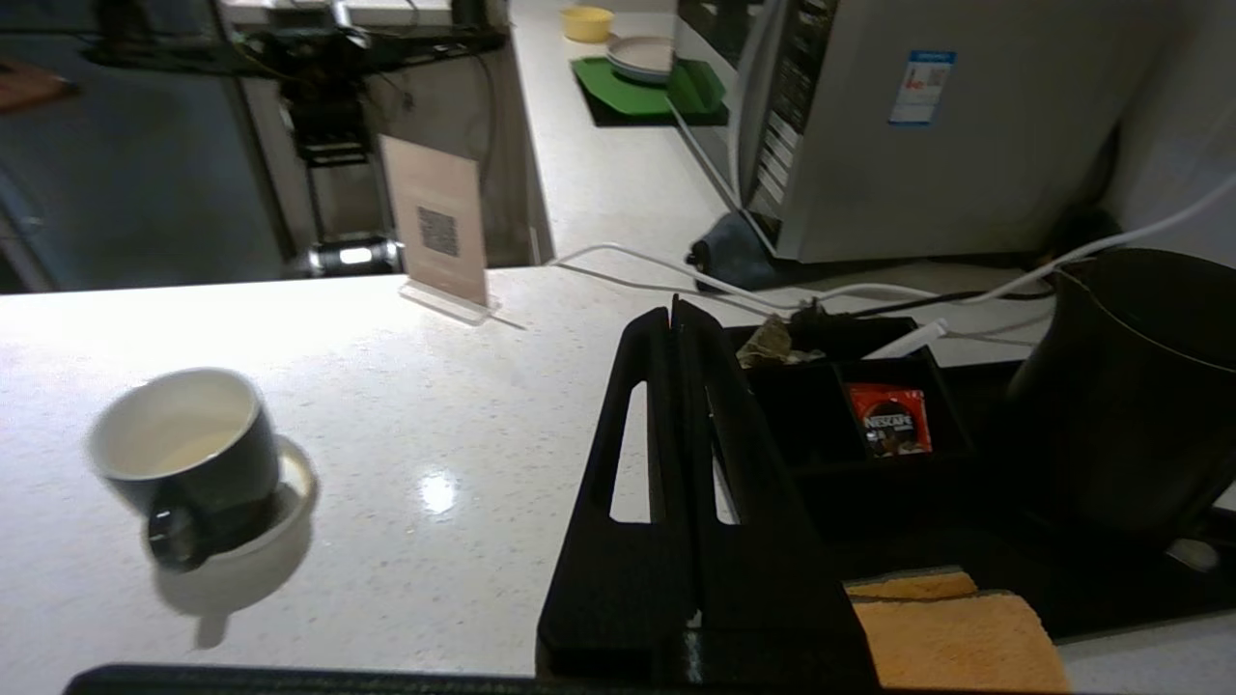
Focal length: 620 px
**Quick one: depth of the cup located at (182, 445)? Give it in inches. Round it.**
15 in

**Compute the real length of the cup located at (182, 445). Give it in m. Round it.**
0.12 m

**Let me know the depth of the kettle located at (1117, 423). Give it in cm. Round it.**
37 cm

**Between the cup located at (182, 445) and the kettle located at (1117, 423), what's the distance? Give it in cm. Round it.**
56 cm

